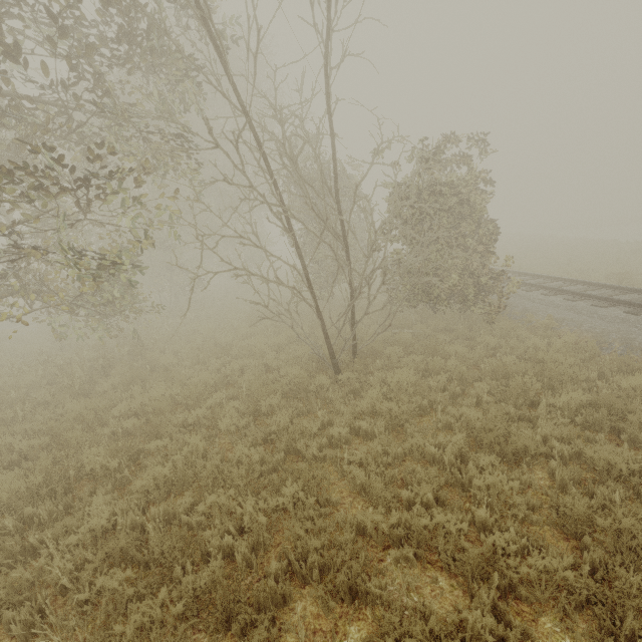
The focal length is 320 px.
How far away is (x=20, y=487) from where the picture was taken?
4973 millimetres

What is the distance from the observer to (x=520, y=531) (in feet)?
12.1

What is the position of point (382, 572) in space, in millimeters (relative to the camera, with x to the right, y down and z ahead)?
(693, 2821, 3604)

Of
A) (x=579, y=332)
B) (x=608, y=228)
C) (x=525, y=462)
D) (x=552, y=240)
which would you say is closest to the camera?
(x=525, y=462)

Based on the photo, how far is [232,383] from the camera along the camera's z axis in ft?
29.4

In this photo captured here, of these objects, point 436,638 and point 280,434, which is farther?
point 280,434

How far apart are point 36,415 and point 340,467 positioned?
24.2 ft

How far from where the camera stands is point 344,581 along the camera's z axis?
10.8 ft

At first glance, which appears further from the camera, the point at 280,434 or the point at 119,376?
the point at 119,376

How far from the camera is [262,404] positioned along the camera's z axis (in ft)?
21.8

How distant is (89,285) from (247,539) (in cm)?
476

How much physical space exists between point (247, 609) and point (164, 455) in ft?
10.5

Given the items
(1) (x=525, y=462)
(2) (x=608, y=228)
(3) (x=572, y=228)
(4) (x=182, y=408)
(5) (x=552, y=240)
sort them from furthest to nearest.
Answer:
(3) (x=572, y=228) > (2) (x=608, y=228) > (5) (x=552, y=240) > (4) (x=182, y=408) > (1) (x=525, y=462)

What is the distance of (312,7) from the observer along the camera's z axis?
5.70 metres

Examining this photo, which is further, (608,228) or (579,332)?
(608,228)

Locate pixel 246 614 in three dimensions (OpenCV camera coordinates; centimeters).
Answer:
(-71, 278, 304)

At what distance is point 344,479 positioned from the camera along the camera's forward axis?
16.6 ft

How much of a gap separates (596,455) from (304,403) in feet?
17.0

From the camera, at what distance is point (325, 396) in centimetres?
734

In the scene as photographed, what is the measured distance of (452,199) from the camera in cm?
886

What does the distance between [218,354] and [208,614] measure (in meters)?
7.49
